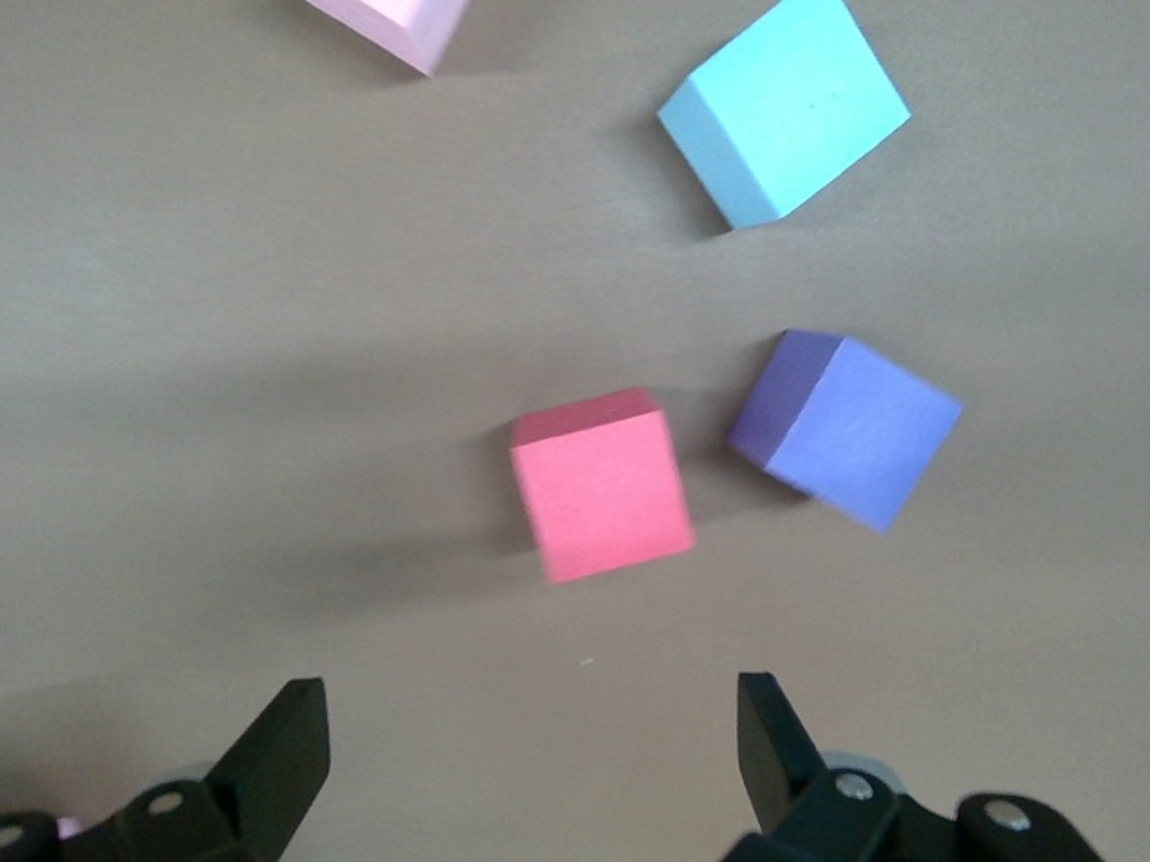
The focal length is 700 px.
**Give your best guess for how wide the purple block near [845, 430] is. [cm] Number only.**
8.0

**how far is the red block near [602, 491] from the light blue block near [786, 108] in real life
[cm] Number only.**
15.6

